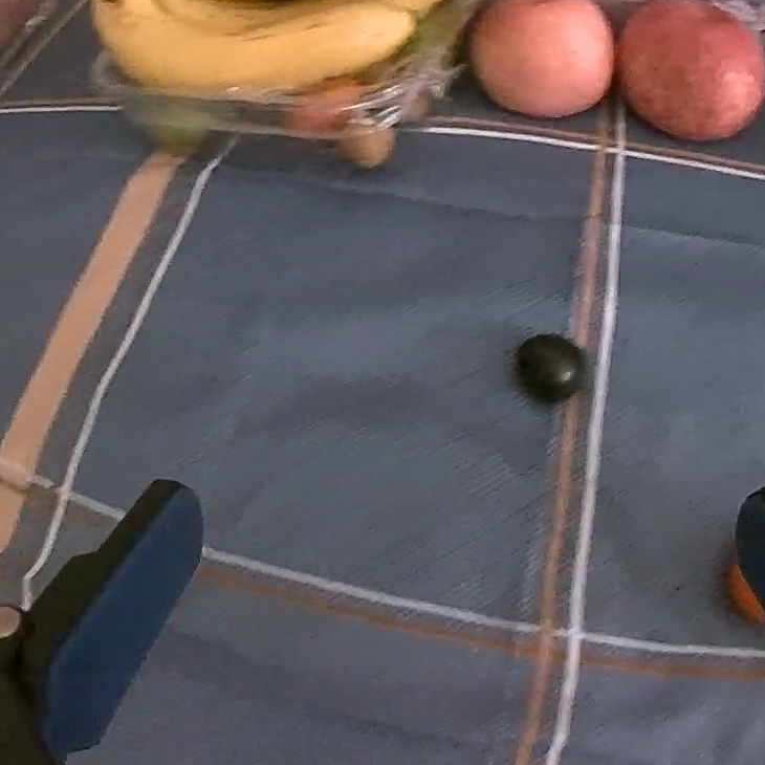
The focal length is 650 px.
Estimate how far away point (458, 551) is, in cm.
20.7
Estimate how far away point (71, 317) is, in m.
0.261
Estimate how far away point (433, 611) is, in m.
0.196
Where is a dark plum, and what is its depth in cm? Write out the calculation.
Position in the image: (551, 366)
Opposite edges: (516, 385), (585, 351)
Apparent span = sqrt((585 - 516)^2 + (385 - 351)^2) = 77 px
Actual span: about 2.8 cm
Depth = focal length * actual span / apparent span = 650 * 2.8 / 77 = 23.6 cm
